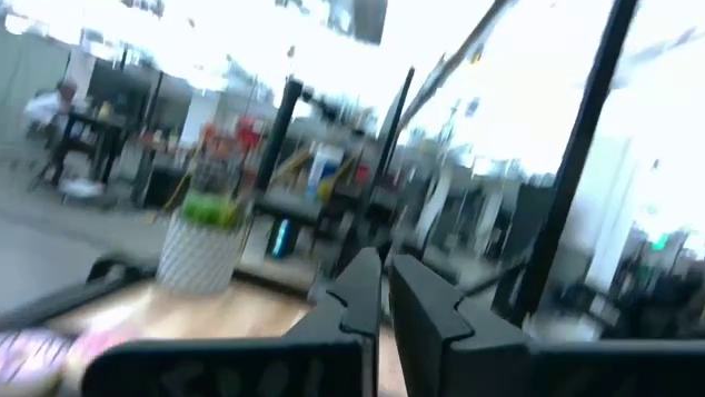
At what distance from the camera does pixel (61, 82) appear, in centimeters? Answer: 414.2
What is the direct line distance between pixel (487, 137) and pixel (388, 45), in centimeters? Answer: 153.6
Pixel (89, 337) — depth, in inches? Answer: 15.1
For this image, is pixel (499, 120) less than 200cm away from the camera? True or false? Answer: False
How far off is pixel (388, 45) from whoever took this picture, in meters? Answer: 3.963
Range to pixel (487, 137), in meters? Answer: 4.157
